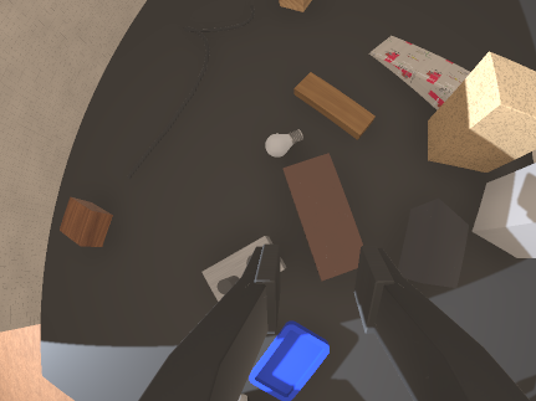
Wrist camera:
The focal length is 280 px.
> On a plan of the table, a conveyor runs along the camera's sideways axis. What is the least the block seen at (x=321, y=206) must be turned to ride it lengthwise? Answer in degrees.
approx. 72 deg
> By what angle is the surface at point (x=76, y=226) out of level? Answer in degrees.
approx. 0 deg
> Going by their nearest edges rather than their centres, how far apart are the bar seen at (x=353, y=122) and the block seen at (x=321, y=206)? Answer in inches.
approx. 1.6 inches
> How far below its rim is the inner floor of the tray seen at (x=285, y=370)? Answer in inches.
approx. 0.3 inches
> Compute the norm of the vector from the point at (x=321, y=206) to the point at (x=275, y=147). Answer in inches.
approx. 2.8 inches
